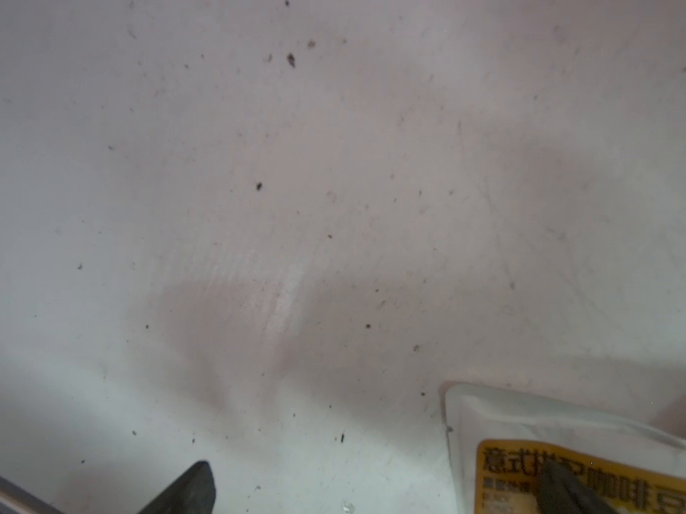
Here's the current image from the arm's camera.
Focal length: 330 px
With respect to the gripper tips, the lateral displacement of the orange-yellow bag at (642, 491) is 7.3 cm right.
